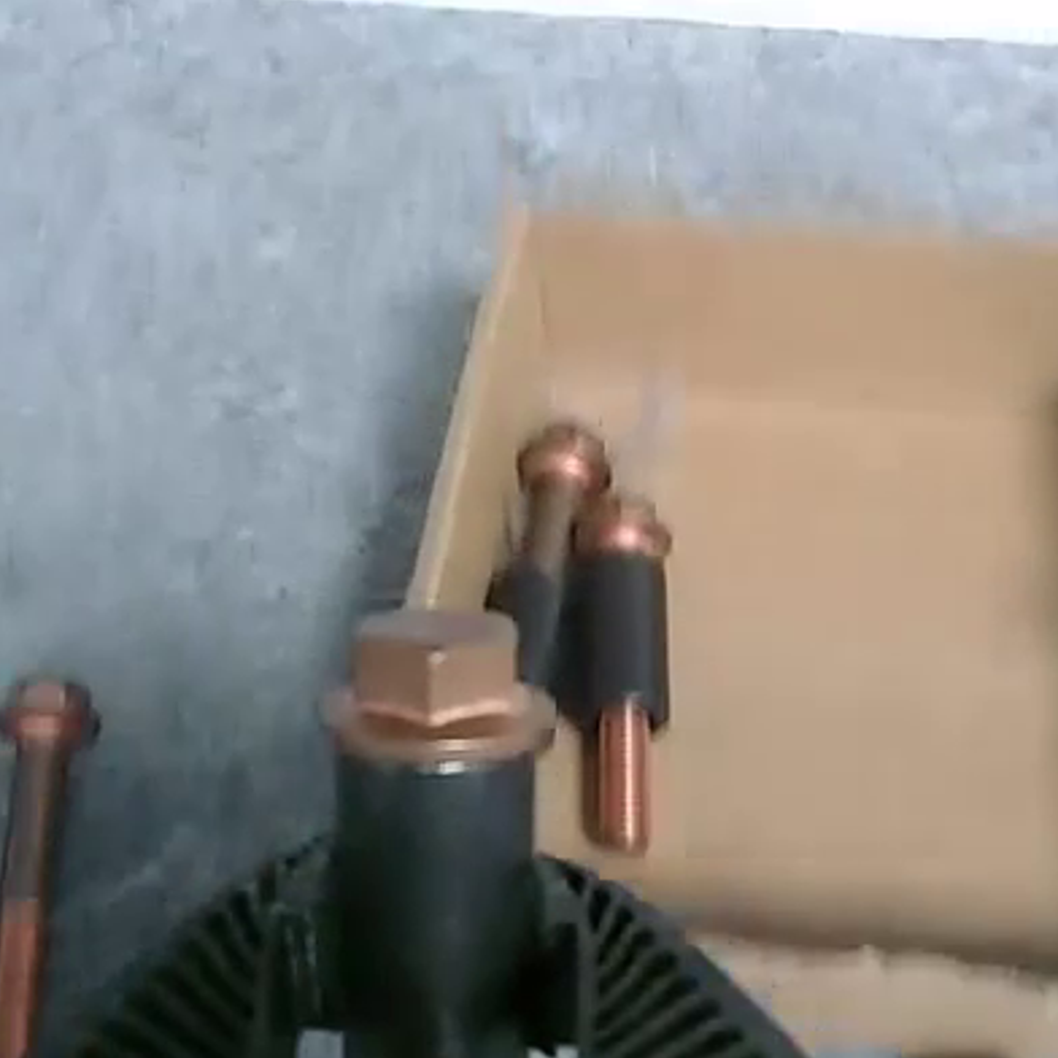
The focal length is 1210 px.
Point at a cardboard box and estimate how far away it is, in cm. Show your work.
Location: (964, 797)
Opposite edges: (861, 1043), (899, 237)
Size in pixels = √((899 - 861)² + (1043 - 237)²) = 807 px
Actual size ≈ 16.2 cm
Depth = focal length · actual size / size in pixels = 1210 · 16.2 / 807 = 24.3 cm
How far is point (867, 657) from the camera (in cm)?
25.8
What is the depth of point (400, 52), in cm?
38.8
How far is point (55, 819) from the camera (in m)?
0.242
